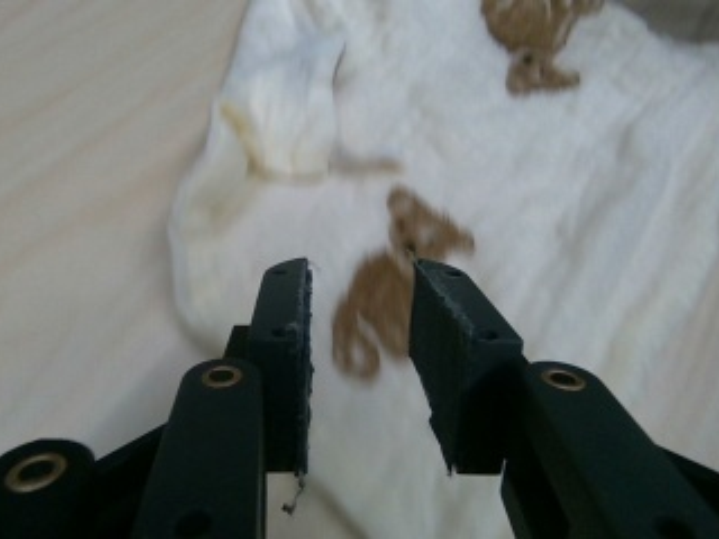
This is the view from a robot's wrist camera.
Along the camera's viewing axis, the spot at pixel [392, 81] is 228mm out.
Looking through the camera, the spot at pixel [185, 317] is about 159mm away.
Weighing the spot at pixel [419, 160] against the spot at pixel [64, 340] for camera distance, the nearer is the spot at pixel [64, 340].
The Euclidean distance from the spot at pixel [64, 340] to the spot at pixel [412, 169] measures 144mm.
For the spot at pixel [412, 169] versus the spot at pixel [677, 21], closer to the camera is the spot at pixel [412, 169].
